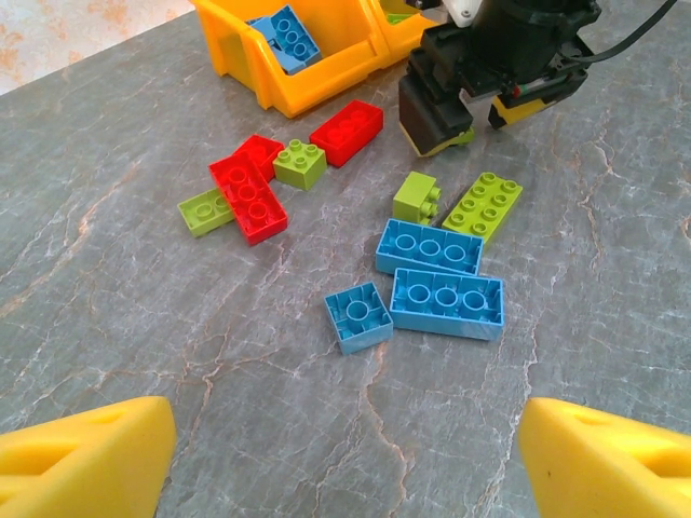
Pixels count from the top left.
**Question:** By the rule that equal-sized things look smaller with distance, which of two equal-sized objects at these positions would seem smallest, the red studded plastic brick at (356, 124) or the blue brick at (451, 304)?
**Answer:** the red studded plastic brick

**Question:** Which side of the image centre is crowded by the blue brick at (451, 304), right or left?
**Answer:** right

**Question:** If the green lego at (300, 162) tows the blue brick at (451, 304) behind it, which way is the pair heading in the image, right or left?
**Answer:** left

